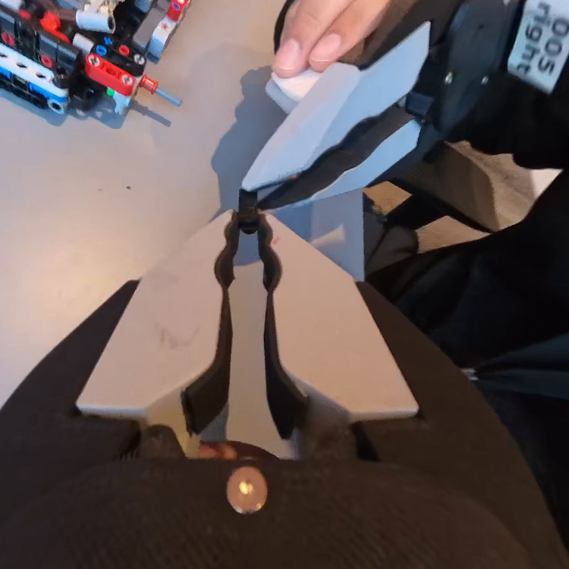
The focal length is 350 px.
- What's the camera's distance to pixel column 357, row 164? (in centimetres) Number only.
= 16.4
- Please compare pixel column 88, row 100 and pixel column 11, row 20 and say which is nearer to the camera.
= pixel column 11, row 20
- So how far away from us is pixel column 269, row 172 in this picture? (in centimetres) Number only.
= 14.0
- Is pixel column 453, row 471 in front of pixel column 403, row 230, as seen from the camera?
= Yes.
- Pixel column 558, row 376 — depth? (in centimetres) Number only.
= 24.1
